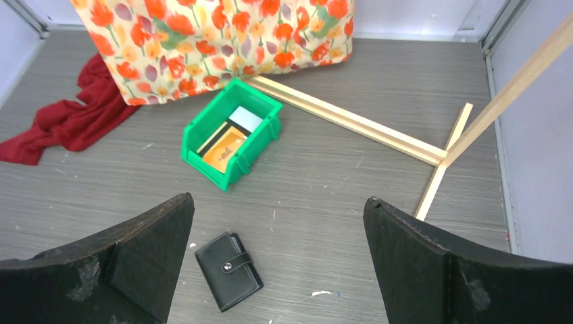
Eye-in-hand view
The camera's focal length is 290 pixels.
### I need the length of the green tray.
18.1 cm or so.

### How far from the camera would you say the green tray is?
Approximately 57.1 cm.

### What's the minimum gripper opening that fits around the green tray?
About 12.9 cm.

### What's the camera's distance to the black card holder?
Around 47.4 cm.

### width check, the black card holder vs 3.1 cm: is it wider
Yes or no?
yes

